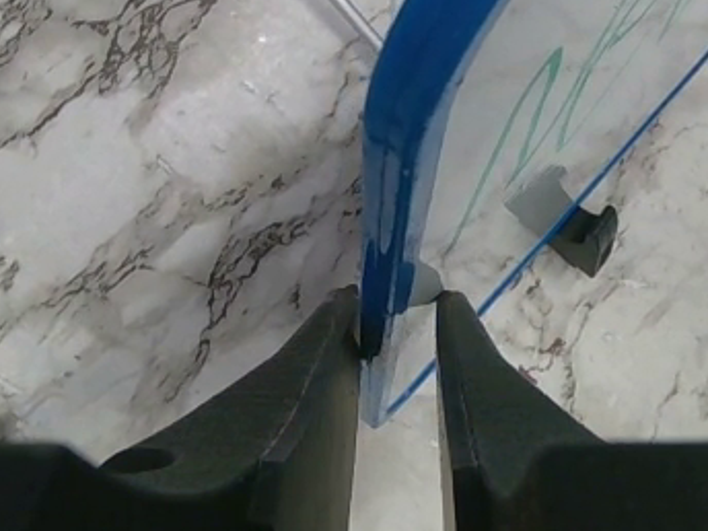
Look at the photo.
**Question:** What's the z-distance of point (250, 132) from the camera?
A. 77 centimeters
B. 14 centimeters
C. 44 centimeters
D. 25 centimeters
**Answer:** D

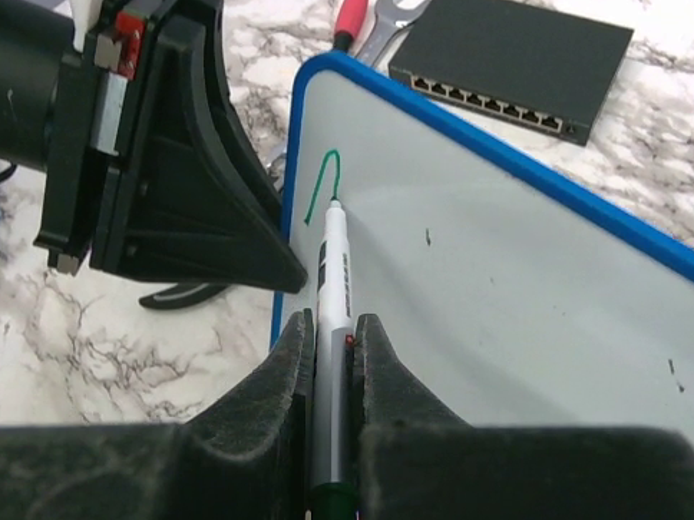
**Question:** What's the z-distance of point (316, 105) from the camera?
A. 43 centimeters
B. 9 centimeters
C. 20 centimeters
D. 94 centimeters
**Answer:** C

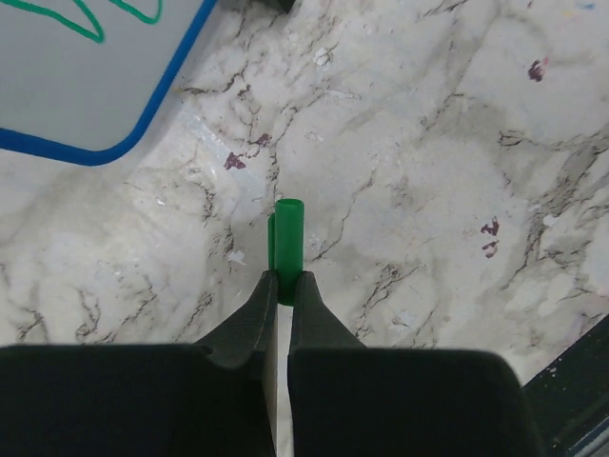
**Question:** What's the z-distance of point (360, 202) from the camera?
A. 34 centimeters
B. 18 centimeters
C. 10 centimeters
**Answer:** B

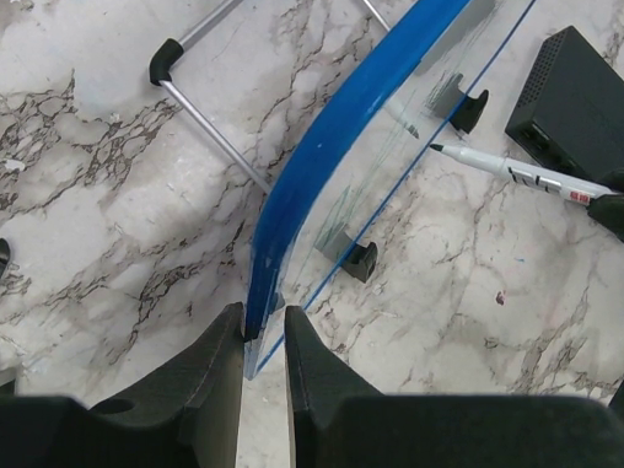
**Question:** What's the z-distance of point (98, 462) from the camera?
A. 6 centimeters
B. 4 centimeters
**Answer:** B

